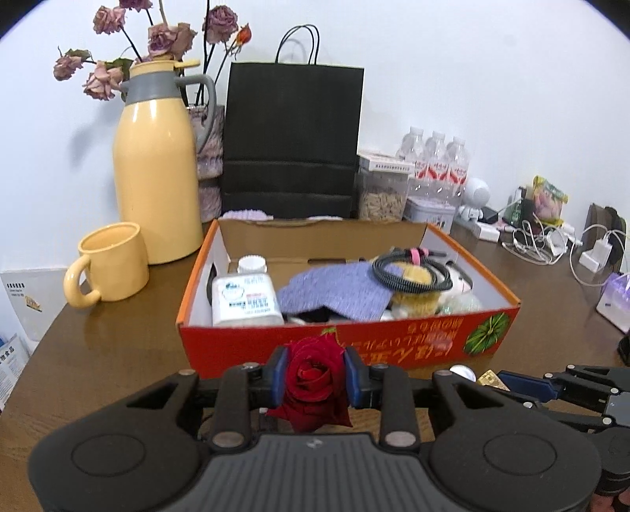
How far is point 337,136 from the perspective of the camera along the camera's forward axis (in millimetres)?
497

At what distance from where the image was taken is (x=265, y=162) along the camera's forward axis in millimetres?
515

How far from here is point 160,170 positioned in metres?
0.345

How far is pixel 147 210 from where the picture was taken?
1.179ft

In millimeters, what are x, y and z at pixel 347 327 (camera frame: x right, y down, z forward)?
(24, 32, 216)

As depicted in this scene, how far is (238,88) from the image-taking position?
0.434m

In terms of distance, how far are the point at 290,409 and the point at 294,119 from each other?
19.67 inches

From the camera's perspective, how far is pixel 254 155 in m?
0.505

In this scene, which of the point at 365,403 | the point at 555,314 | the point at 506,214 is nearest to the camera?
the point at 365,403

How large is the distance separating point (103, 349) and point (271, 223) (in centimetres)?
27.3

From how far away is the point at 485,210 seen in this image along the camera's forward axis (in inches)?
27.93

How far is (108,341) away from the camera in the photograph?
26.2cm

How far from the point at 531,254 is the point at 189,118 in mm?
773

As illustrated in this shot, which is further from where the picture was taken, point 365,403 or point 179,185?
point 179,185

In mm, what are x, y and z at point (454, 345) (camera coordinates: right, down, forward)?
(136, 59, 259)

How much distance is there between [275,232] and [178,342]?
0.673ft

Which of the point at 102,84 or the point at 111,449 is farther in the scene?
the point at 102,84

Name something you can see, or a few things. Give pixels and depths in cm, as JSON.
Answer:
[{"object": "black paper bag", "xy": [293, 138], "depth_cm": 49.6}, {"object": "tall yellow jug", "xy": [156, 177], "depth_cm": 34.6}, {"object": "lilac knitted cloth", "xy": [339, 294], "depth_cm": 28.1}]
